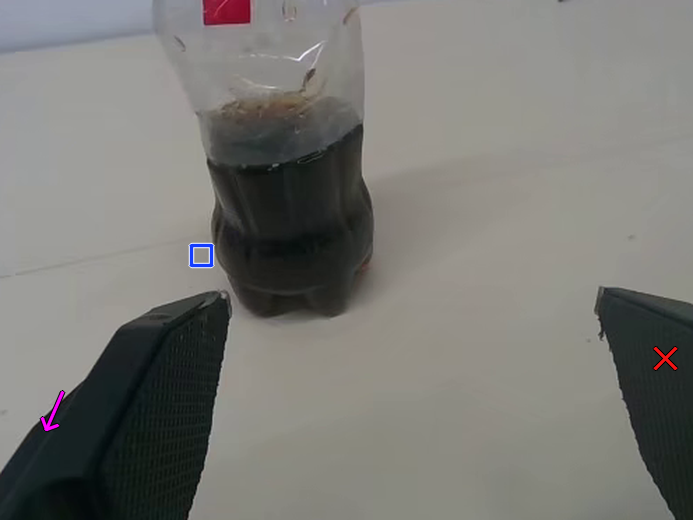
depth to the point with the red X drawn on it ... 79 mm.
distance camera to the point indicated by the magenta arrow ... 63 mm.
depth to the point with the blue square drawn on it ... 246 mm.
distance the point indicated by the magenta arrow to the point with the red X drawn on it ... 82 mm.
